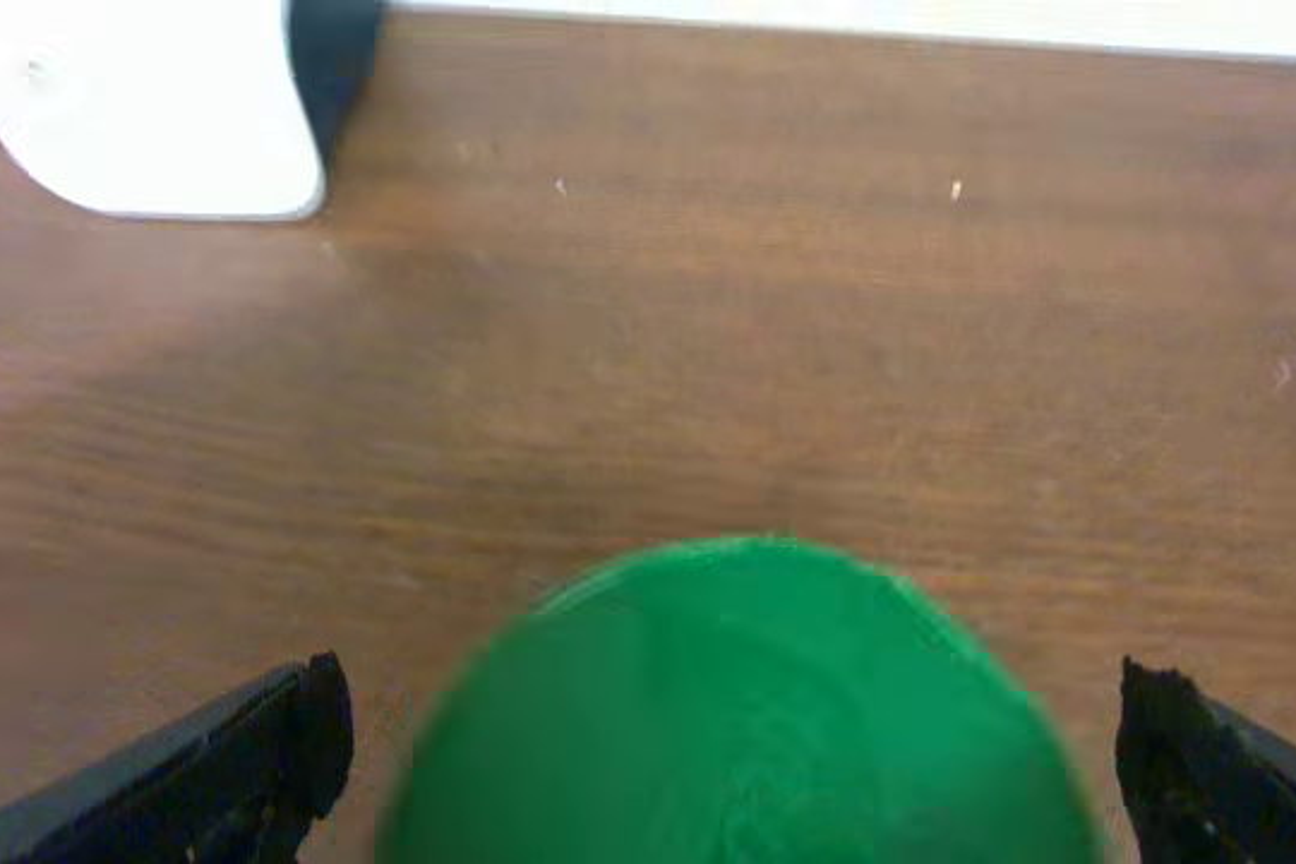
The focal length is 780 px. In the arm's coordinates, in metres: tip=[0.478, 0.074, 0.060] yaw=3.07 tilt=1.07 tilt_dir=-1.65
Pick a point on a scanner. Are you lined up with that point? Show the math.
Scanner: at (147, 109)
Where the gripper would land if lowered vertically: (711, 715)
Gap right in the picture ≈ -0.162 m
Gap up in the picture ≈ 0.174 m
Picture right, in the arm's axes = (cos(yaw), sin(yaw)) = (cos(3.07), sin(3.07)) = (-0.997, 0.072)
Picture up, in the arm's axes = (-sin(yaw), cos(yaw)) = (-0.072, -0.997)
Move = gap right × picture right + gap up × picture up = -0.162 × (-0.997, 0.072) + 0.174 × (-0.072, -0.997) = (0.149, -0.185) m
Goal = tip + move = (0.478, 0.074) + (0.149, -0.185) = (0.627, -0.111) m
Distance to move = √(0.149² + (-0.185)²) = 0.238 m
Lined up (within 0.02 m)? 0.238 ≥ 0.02, so no
